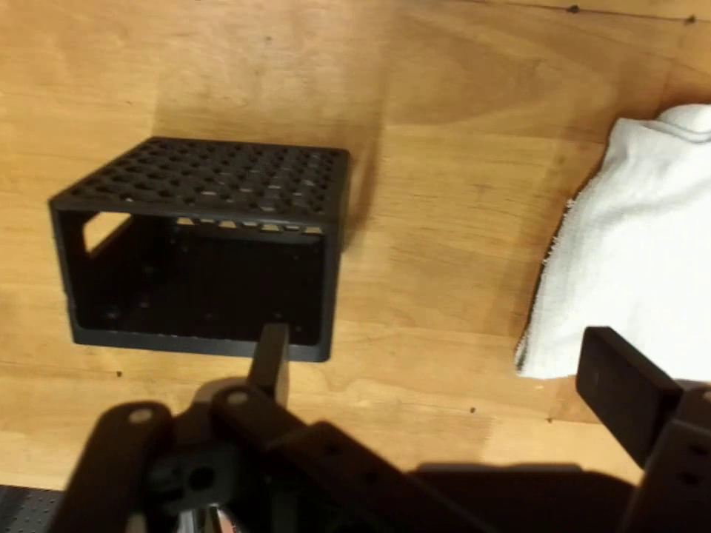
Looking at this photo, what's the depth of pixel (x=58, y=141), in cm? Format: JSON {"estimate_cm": 36.5}
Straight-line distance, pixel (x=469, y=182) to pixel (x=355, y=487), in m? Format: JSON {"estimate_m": 0.314}
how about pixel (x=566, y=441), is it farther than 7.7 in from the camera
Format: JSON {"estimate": true}
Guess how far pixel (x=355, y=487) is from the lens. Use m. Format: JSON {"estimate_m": 0.082}
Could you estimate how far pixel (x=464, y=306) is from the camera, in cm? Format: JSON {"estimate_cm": 41.7}
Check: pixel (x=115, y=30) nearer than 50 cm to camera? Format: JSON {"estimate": true}
